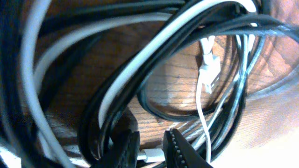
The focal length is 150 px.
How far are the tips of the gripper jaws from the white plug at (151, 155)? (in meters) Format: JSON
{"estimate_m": 0.019}
